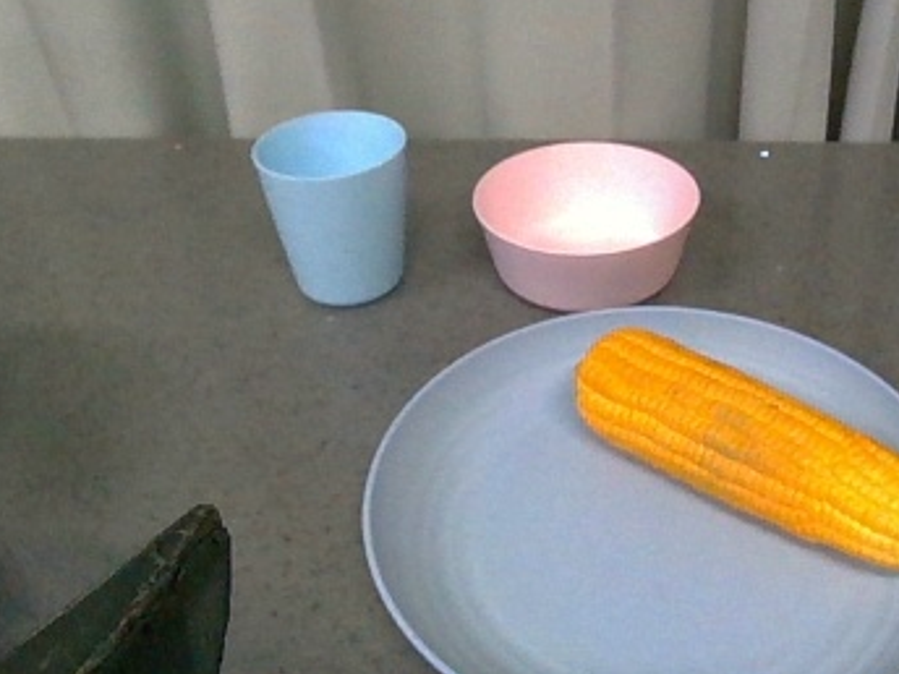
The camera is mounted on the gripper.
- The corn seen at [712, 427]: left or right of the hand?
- Right
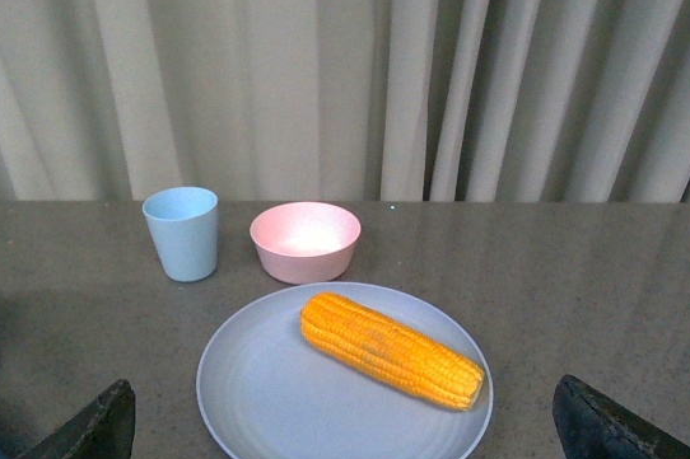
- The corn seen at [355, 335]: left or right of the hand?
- Right
